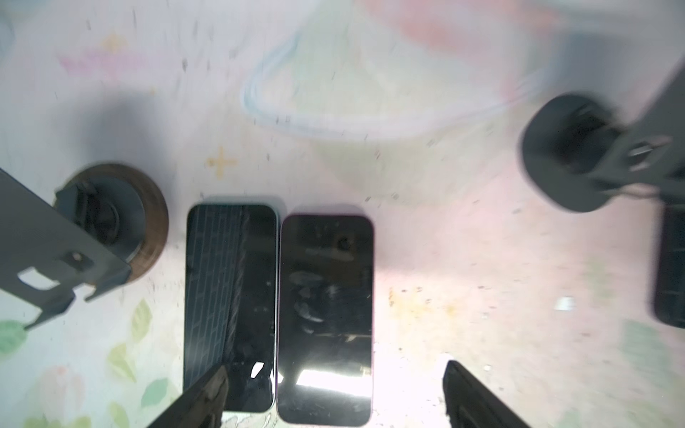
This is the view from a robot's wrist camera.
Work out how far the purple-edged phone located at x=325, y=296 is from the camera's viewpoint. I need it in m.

0.185 meters

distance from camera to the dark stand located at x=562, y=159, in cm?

18.7 centimeters

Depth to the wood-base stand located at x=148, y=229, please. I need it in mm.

190 millimeters

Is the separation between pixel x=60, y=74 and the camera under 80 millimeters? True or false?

false

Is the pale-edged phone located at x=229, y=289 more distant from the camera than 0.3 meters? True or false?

false

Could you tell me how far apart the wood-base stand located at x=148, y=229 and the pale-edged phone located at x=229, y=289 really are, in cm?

7.9 centimeters

